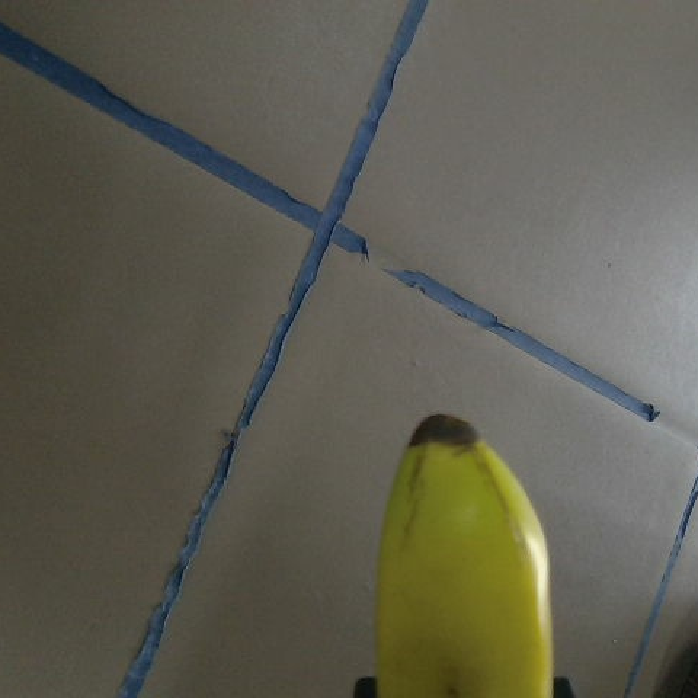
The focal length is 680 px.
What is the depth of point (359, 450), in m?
0.358
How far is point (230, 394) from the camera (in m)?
0.313
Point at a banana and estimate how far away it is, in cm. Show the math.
Position in the image: (463, 566)
Edge pixels: (380, 556), (547, 556)
Size in pixels = 547 - 380 = 167 px
Actual size ~ 3.9 cm
Distance = focal length * actual size / size in pixels = 680 * 3.9 / 167 = 15.9 cm
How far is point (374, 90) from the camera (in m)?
0.334
